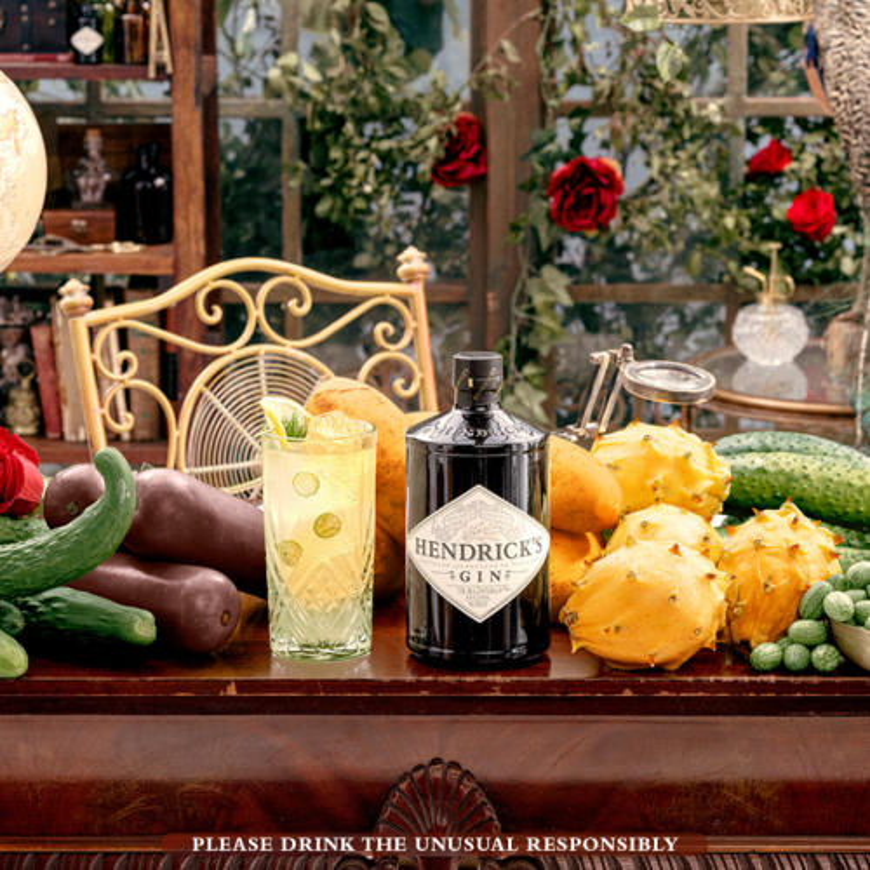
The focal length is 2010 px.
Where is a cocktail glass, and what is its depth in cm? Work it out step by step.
Location: (321, 538)
Edge pixels: (319, 658), (324, 414)
Span in the image = sqrt((324 - 319)^2 + (658 - 414)^2) = 244 px
Actual span: about 16.6 cm
Distance from the camera = focal length * actual span / span in the image = 2010 * 16.6 / 244 = 136.7 cm
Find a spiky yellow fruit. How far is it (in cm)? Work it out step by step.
Location: (648, 606)
Edge pixels: (562, 620), (724, 592)
Span in the image = sqrt((724 - 562)^2 + (620 - 592)^2) = 164 px
Actual span: about 11.0 cm
Distance from the camera = focal length * actual span / span in the image = 2010 * 11.0 / 164 = 134.8 cm
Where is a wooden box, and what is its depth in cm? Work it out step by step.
Location: (80, 225)
Edge pixels: (42, 220), (113, 228)
Span in the image = sqrt((113 - 42)^2 + (228 - 220)^2) = 71 px
Actual span: about 13.7 cm
Distance from the camera = focal length * actual span / span in the image = 2010 * 13.7 / 71 = 387.8 cm
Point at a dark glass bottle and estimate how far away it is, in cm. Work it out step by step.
Location: (479, 529)
Edge pixels: (475, 352), (475, 669)
Span in the image = 669 - 352 = 317 px
Actual span: about 21.1 cm
Distance from the camera = focal length * actual span / span in the image = 2010 * 21.1 / 317 = 133.8 cm
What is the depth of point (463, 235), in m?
4.216
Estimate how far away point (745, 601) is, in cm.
139.3
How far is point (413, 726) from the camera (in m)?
1.330
